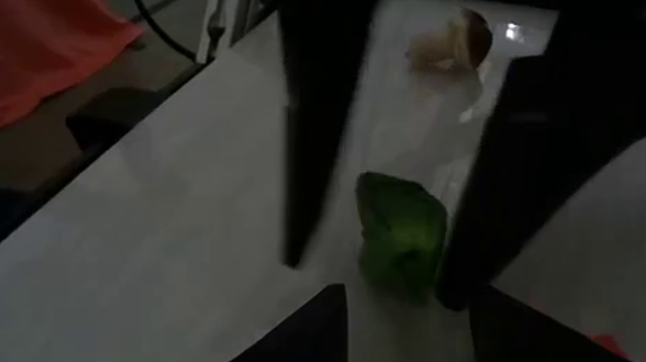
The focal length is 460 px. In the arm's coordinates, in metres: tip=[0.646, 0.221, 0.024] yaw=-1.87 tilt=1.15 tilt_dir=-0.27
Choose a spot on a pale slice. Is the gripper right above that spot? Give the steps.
Pale slice: pixel (451, 38)
Where the gripper would land: (413, 331)
Gap right in the image ≈ 0.026 m
Gap up in the image ≈ 0.143 m
Image right, in the arm's axes = (cos(yaw), sin(yaw)) = (cos(-1.87), sin(-1.87)) = (-0.295, -0.956)
Image up, in the arm's axes = (-sin(yaw), cos(yaw)) = (0.956, -0.295)
Move = gap right × image right + gap up × image up = 0.026 × (-0.295, -0.956) + 0.143 × (0.956, -0.295) = (0.129, -0.067) m
Goal = tip + move = (0.646, 0.221) + (0.129, -0.067) = (0.775, 0.154) m
Length of the move = √(0.129² + (-0.067)²) = 0.145 m
Lined up (within 0.02 m)? 0.145 ≥ 0.02, so no
